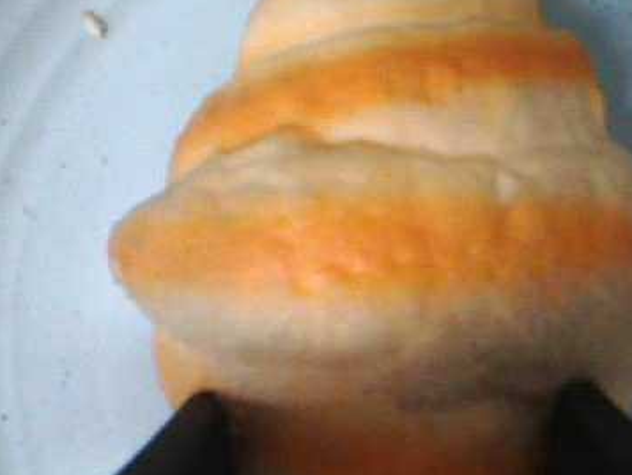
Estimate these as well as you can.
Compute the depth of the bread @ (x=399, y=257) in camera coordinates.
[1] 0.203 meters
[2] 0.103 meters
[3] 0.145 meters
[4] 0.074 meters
[2]
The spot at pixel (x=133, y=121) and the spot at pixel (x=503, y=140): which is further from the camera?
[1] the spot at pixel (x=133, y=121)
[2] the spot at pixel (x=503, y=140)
[1]
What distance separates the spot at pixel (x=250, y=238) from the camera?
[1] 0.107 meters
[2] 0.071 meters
[1]
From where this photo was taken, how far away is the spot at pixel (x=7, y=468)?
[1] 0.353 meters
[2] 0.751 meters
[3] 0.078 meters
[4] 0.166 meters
[4]
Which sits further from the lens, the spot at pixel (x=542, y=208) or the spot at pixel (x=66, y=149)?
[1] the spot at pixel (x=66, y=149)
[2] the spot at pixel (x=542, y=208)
[1]
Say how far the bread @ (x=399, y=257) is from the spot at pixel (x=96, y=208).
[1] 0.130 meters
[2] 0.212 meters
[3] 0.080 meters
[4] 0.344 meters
[3]
